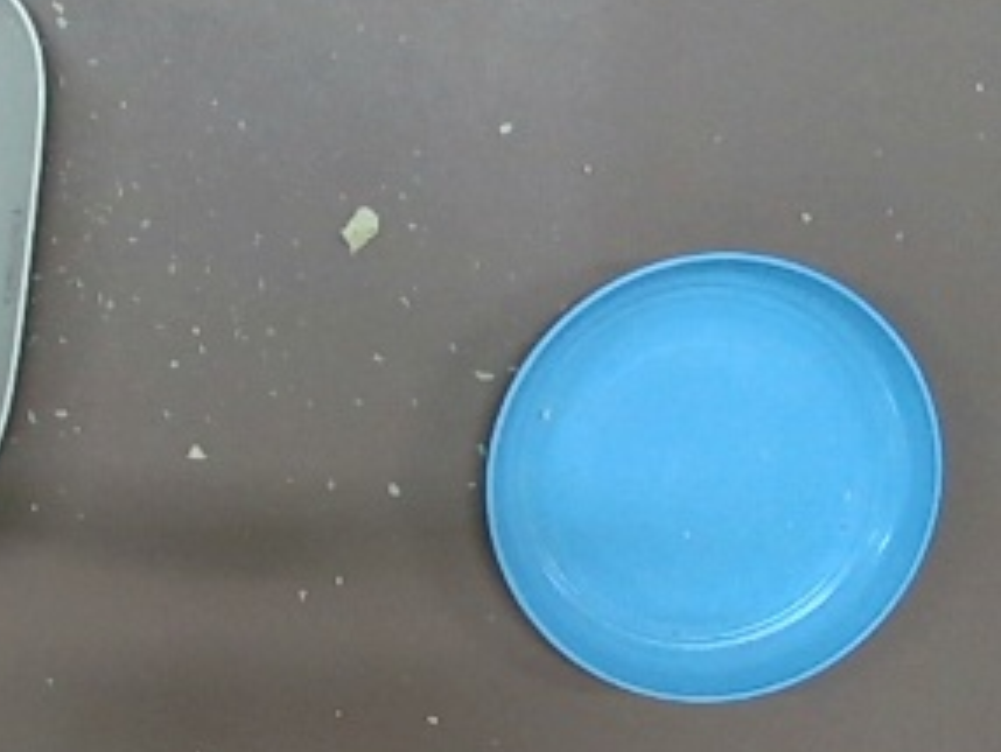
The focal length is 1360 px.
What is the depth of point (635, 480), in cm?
60.2
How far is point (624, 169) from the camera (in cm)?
58.5
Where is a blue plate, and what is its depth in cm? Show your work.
Location: (712, 484)
Opposite edges: (488, 475), (939, 475)
Apparent size = 939 - 488 = 451 px
Real size: about 19.8 cm
Distance = focal length * real size / apparent size = 1360 * 19.8 / 451 = 59.7 cm
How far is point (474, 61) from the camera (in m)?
0.576
